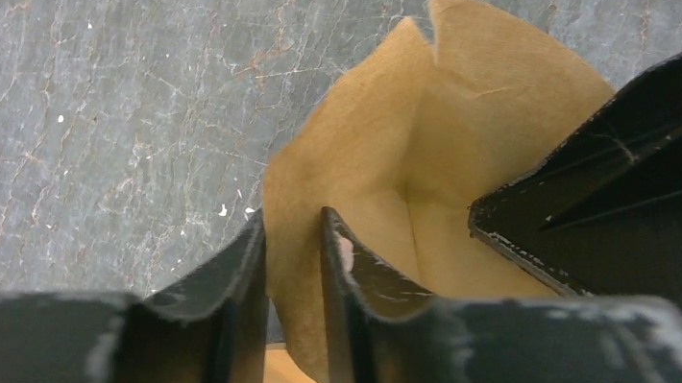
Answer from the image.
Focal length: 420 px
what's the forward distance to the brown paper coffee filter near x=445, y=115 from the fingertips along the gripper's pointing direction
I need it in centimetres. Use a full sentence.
Counting only the direction the gripper points, the brown paper coffee filter near x=445, y=115 is ahead of the jaw tips by 2.8 centimetres.
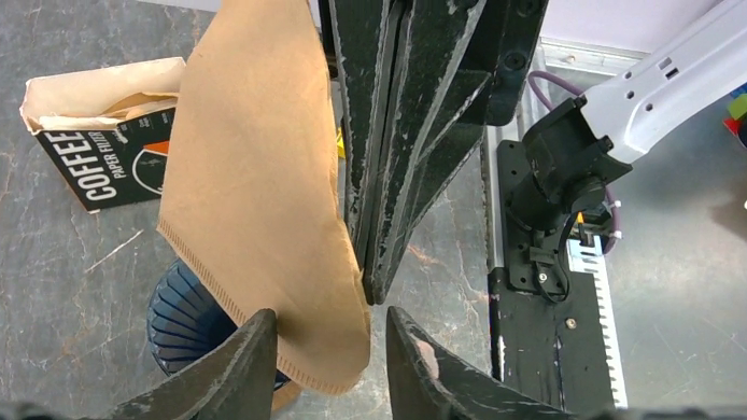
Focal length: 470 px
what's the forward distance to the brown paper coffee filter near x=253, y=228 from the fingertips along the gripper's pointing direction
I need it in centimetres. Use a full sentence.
Counting only the direction the gripper points, the brown paper coffee filter near x=253, y=228 is ahead of the jaw tips by 2.1 centimetres.
